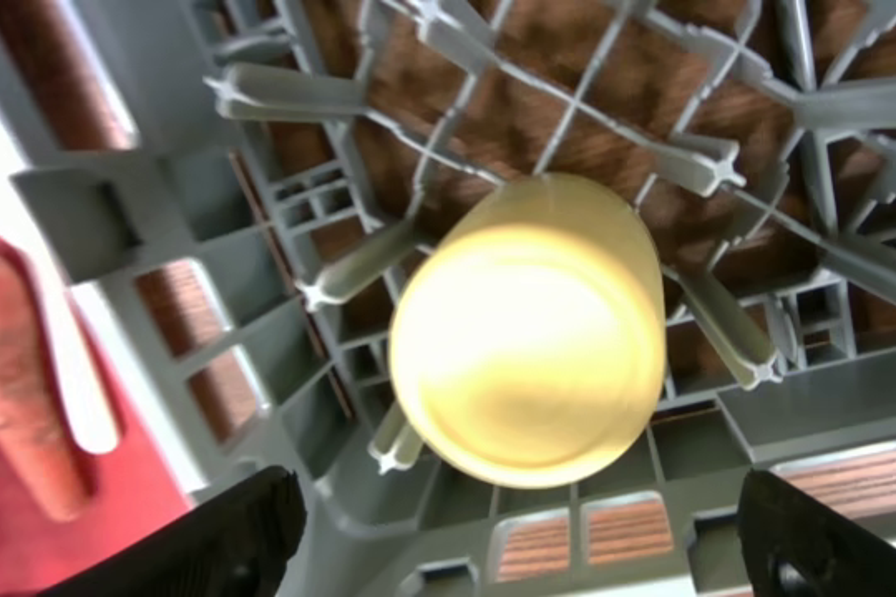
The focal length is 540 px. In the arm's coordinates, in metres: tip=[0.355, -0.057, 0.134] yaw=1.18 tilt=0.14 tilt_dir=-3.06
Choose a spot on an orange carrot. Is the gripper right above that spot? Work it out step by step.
Orange carrot: pixel (25, 422)
Where the gripper would land: (521, 435)
Offset right in the picture ~ -0.243 m
Offset up in the picture ~ -0.072 m (measured parallel to the ground, though from here the point appears above the landing spot)
Picture right, in the arm's axes = (cos(yaw), sin(yaw)) = (cos(1.18), sin(1.18)) = (0.381, 0.925)
Picture up, in the arm's axes = (-sin(yaw), cos(yaw)) = (-0.925, 0.381)
Move = offset right * picture right + offset up * picture up = -0.243 * (0.381, 0.925) + (-0.072) * (-0.925, 0.381) = (-0.026, -0.252) m
Target = tip + move = (0.355, -0.057) + (-0.026, -0.252) = (0.329, -0.309) m
Distance to move = sqrt((-0.026)**2 + (-0.252)**2) = 0.253 m
Lined up (within 0.02 m)? 0.253 >= 0.02, so no
